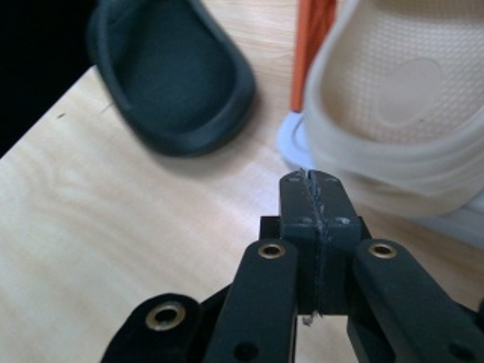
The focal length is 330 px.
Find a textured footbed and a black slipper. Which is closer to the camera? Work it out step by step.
Textured footbed: at (422, 50), depth ≈ 14.1 cm
Black slipper: at (171, 64), depth ≈ 24.0 cm
Compare the depths: 14.1 < 24.0
Closer: textured footbed
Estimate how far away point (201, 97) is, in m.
0.208
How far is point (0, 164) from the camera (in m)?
0.290
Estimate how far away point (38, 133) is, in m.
0.294
